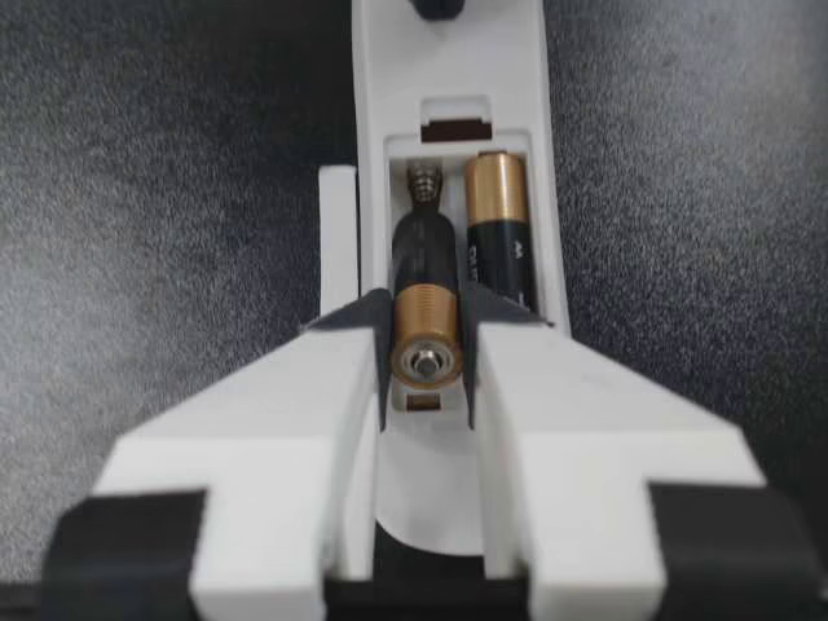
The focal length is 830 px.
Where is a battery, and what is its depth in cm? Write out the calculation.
Location: (501, 264)
Opposite edges: (467, 236), (530, 230)
Span in the image = √((530 - 467)² + (236 - 230)²) = 63 px
Actual span ≈ 1.4 cm
Distance = focal length × actual span / span in the image = 830 × 1.4 / 63 = 18.4 cm
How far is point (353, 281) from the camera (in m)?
0.198
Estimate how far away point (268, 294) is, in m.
0.197
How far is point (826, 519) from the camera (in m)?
0.183
